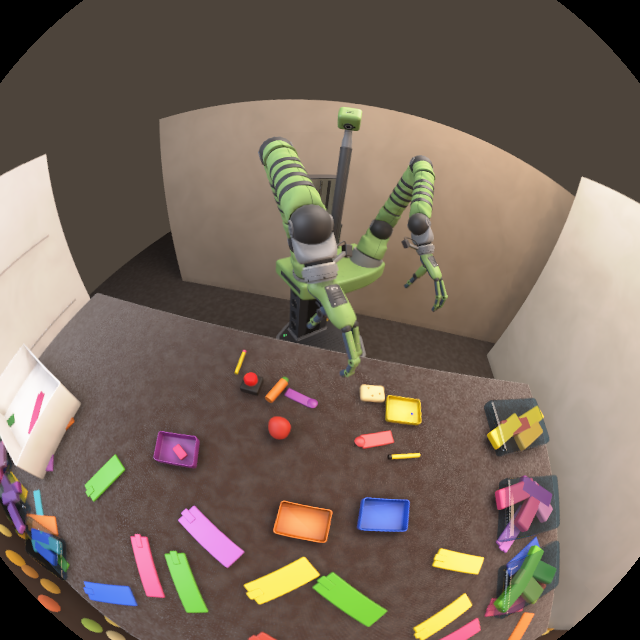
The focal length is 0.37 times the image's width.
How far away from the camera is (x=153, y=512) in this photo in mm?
414

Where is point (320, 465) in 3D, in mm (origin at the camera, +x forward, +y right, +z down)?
(624, 1, 433)

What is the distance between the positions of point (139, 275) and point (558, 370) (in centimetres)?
436.6

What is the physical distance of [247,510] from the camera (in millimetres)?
494

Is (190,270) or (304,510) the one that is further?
(190,270)

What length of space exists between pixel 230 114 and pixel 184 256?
1518 millimetres

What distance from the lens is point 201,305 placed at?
2180 mm

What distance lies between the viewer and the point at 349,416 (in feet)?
2.480

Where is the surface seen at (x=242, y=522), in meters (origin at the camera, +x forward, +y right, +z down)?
(0.464, -0.211, 0.551)

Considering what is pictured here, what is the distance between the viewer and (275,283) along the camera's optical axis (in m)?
2.261

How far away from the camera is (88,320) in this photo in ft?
2.936

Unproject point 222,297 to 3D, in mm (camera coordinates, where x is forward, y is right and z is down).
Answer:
(2299, -993, -229)

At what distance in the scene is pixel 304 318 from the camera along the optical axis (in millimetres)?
1536

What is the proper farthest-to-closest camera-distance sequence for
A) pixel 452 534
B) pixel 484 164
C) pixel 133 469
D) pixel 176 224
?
1. pixel 176 224
2. pixel 484 164
3. pixel 133 469
4. pixel 452 534

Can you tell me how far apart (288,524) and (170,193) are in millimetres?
2544

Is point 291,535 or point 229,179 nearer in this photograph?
point 291,535

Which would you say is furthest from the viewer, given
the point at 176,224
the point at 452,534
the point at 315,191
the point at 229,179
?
the point at 176,224

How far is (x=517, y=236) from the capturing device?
143.7 cm

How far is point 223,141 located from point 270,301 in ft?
5.072

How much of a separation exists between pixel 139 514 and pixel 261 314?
74.33 inches

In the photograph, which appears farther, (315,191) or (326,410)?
(326,410)

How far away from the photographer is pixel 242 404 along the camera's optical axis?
74.5 cm

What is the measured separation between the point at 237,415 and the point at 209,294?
1.920 m
